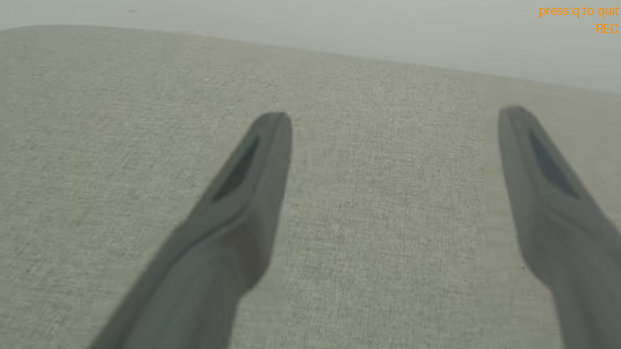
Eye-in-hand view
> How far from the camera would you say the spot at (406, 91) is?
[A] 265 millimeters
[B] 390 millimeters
[B] 390 millimeters
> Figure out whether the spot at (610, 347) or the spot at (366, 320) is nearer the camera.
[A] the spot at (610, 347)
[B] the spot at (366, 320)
[A] the spot at (610, 347)
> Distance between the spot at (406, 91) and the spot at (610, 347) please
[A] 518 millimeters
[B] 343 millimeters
[B] 343 millimeters
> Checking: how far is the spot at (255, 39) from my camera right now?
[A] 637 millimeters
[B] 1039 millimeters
[A] 637 millimeters
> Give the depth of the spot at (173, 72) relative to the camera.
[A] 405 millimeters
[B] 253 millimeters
[A] 405 millimeters
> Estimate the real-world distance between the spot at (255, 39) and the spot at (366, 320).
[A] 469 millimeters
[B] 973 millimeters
[A] 469 millimeters
